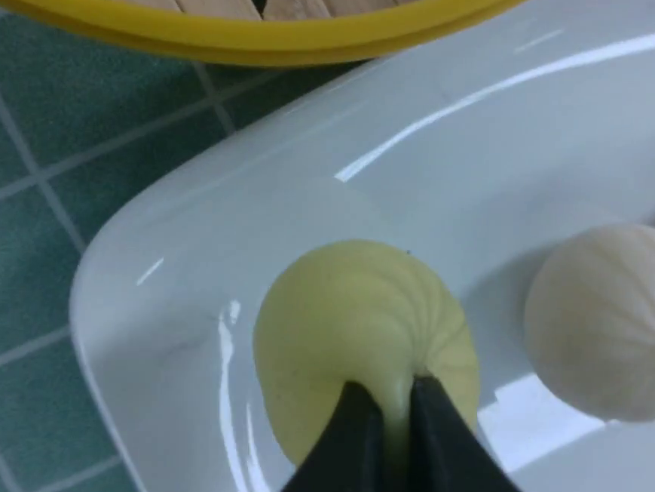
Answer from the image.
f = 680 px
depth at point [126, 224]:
15.6 cm
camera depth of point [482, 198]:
18.4 cm
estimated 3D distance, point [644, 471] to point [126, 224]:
17.0 cm
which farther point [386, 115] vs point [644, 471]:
point [644, 471]
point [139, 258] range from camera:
16.5 cm
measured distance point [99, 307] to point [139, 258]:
1.4 cm
